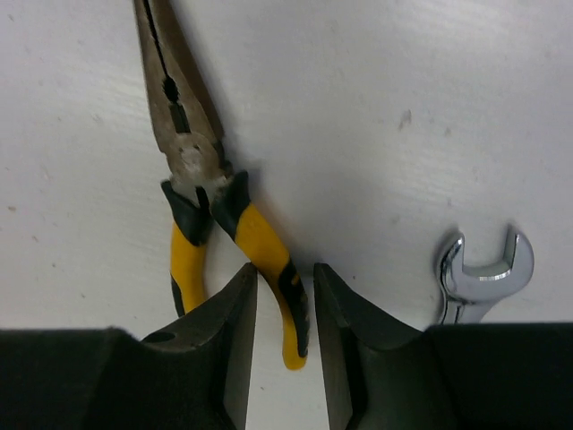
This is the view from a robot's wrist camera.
To push the pliers located at (203,192) away from the wrench located at (472,290), should I put my hand on the left or right side of the pliers located at (203,192), as seen from the camera? -> right
Between the claim that the wrench located at (472,290) is further left than the pliers located at (203,192) and the claim that the pliers located at (203,192) is further left than the wrench located at (472,290), which is mistaken, the first claim or the second claim? -> the first claim
Suppose the gripper picks items starting from the bottom of the frame and working up. Which of the wrench located at (472,290) or the pliers located at (203,192) does it pick second? -> the pliers
